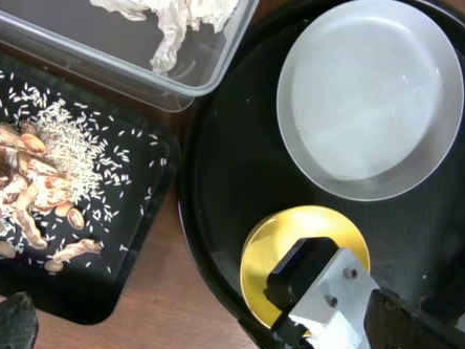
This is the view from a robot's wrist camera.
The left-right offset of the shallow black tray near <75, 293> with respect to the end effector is 12.3cm to the left.
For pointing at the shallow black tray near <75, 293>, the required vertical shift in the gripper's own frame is down.
